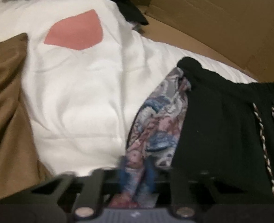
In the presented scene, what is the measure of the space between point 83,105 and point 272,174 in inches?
10.60

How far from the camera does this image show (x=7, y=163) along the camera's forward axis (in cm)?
9.4

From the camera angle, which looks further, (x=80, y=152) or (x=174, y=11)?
(x=174, y=11)

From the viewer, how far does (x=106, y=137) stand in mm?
158

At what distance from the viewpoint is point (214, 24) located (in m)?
0.359

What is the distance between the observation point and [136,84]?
20.8 centimetres

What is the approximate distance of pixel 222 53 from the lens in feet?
1.311

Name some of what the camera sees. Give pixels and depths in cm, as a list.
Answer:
- white quilt [81, 100]: 16.3 cm

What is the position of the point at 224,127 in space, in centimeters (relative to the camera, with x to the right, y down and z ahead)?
(10.3, 1.9, 18.5)

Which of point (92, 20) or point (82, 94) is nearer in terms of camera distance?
point (82, 94)

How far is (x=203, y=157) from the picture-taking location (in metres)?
0.153

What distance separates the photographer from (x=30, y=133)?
0.121 meters

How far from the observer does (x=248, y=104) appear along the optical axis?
0.739ft

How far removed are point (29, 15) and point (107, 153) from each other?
20.4cm

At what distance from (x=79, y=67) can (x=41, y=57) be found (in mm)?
46

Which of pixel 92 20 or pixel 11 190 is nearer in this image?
pixel 11 190

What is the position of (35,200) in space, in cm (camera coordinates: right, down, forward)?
(-4.6, 3.9, 5.9)

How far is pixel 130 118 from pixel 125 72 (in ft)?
0.211
